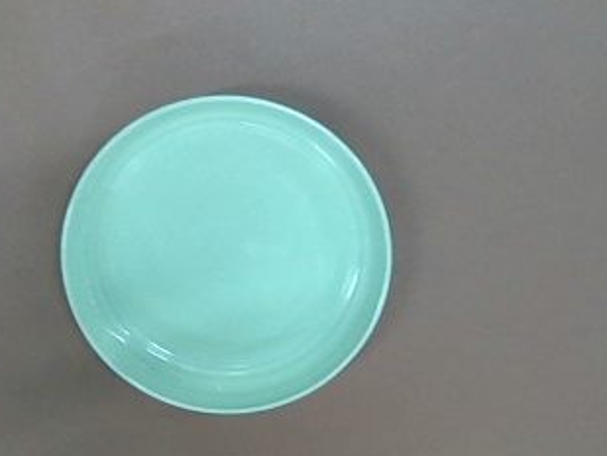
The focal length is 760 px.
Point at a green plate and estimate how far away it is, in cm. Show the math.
Location: (226, 232)
Opposite edges: (61, 254), (391, 254)
Apparent size = 391 - 61 = 330 px
True size ≈ 19.8 cm
Depth = focal length * true size / apparent size = 760 * 19.8 / 330 = 45.6 cm
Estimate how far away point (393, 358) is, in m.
0.503
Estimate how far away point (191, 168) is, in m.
0.462
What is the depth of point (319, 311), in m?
0.488
